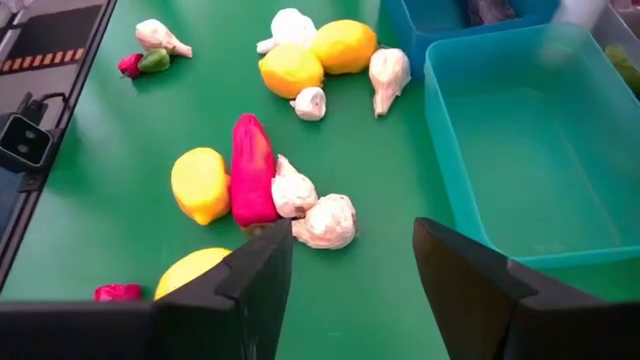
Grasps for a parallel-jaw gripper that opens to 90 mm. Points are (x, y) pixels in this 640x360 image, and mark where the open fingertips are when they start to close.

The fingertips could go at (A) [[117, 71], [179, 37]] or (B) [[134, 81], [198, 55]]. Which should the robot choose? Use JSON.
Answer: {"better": "A", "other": "slips"}

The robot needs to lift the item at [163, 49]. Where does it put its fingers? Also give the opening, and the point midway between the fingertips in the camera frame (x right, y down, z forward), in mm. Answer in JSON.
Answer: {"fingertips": [[118, 75], [180, 38]], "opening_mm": 89, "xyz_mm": [-214, -157, 406]}

